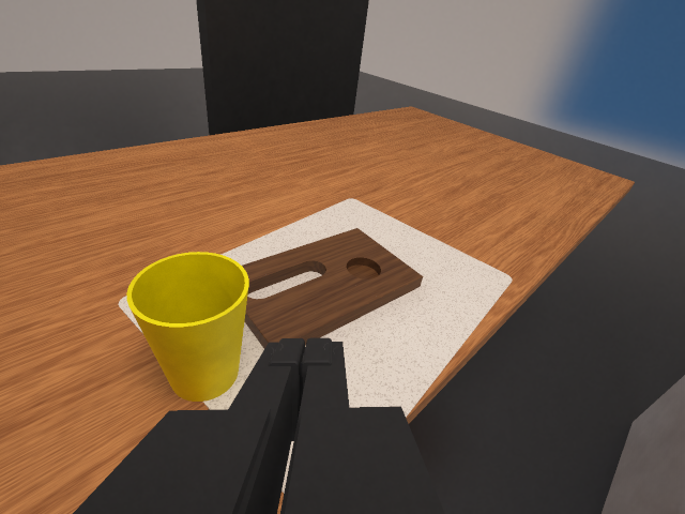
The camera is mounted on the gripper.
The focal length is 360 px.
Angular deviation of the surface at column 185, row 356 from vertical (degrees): 7
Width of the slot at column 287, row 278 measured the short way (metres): 0.03
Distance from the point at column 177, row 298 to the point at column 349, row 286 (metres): 0.18
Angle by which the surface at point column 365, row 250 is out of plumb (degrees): 90
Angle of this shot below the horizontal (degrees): 36
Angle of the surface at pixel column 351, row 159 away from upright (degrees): 90
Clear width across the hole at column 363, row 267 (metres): 0.04
